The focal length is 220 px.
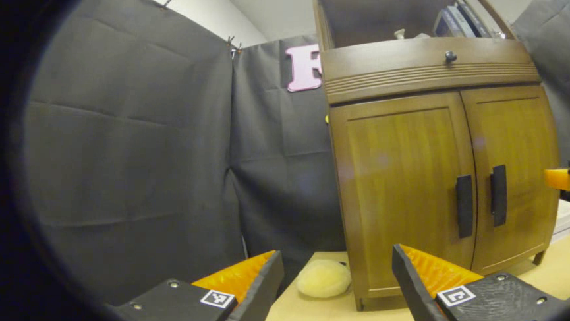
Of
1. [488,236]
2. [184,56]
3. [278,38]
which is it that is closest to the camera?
[488,236]

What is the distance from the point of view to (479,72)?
0.287m

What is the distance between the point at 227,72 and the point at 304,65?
0.484 metres

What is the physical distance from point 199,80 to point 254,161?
569 mm

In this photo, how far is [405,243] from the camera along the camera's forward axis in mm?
376

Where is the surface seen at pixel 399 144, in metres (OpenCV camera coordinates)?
(0.228, -0.035, 0.379)

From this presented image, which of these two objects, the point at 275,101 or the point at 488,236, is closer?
the point at 488,236

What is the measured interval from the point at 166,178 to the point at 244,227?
0.532 metres

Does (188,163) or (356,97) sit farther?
(188,163)

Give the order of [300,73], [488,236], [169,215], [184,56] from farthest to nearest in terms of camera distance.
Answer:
[300,73] → [184,56] → [169,215] → [488,236]

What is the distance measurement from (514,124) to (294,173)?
35.97 inches

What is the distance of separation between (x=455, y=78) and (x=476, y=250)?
465 millimetres

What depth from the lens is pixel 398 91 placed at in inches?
14.74

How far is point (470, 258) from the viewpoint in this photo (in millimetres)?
302

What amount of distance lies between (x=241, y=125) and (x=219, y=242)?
681 millimetres

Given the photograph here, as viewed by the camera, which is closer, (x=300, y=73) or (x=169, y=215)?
(x=169, y=215)

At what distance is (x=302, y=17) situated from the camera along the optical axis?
215.7 centimetres

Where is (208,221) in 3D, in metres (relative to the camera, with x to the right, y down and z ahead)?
(-0.349, 0.301, 0.861)

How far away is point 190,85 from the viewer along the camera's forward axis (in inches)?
36.47

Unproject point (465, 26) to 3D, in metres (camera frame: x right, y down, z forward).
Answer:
(0.594, -0.537, 0.379)

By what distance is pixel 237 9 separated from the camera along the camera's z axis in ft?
6.268

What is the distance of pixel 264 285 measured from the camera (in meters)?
0.111

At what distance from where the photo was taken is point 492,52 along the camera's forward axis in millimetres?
261
